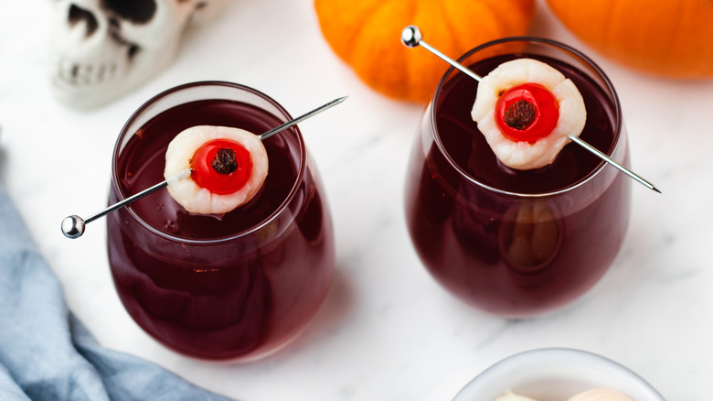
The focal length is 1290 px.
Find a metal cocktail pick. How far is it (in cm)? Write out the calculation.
Position in the image: (79, 222)
Endpoints: (62, 231), (345, 96)
Span in pixels = √((345 - 62)² + (231 - 96)²) = 314 px
Real span ≈ 10.4 cm
Depth = focal length × real span / span in pixels = 1290 × 10.4 / 314 = 42.7 cm
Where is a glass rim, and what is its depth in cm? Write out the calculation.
Position in the image: (192, 86)
Endpoints: (111, 163), (305, 159)
Span in pixels = √((305 - 111)² + (163 - 159)²) = 194 px
Real span ≈ 6.7 cm
Depth = focal length × real span / span in pixels = 1290 × 6.7 / 194 = 44.6 cm
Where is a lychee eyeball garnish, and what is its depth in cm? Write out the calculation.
Position in the image: (527, 113)
Endpoints: (482, 79), (568, 141)
Span in pixels = √((568 - 482)² + (141 - 79)²) = 106 px
Real span ≈ 3.6 cm
Depth = focal length × real span / span in pixels = 1290 × 3.6 / 106 = 43.8 cm
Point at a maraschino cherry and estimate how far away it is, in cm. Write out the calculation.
Position in the image: (221, 166)
Endpoints: (191, 167), (251, 165)
Span in pixels = √((251 - 191)² + (167 - 165)²) = 60 px
Real span ≈ 2.0 cm
Depth = focal length × real span / span in pixels = 1290 × 2.0 / 60 = 43.0 cm
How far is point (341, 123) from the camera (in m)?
0.56
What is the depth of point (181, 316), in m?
0.47
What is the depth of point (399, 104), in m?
0.57
